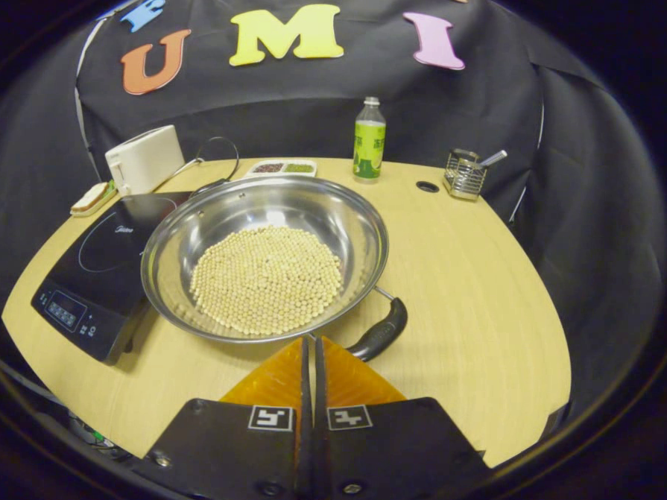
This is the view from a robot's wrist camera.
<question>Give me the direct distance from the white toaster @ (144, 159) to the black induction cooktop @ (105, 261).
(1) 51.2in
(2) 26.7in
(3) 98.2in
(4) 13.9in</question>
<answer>4</answer>
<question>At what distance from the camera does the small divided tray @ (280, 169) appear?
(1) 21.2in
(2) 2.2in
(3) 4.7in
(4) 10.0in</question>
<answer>1</answer>
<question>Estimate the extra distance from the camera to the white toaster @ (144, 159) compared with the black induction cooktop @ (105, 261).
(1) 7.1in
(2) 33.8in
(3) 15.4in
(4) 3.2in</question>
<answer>1</answer>
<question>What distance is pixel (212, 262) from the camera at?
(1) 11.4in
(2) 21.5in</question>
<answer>1</answer>
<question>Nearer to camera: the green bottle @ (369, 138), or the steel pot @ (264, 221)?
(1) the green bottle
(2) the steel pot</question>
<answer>2</answer>
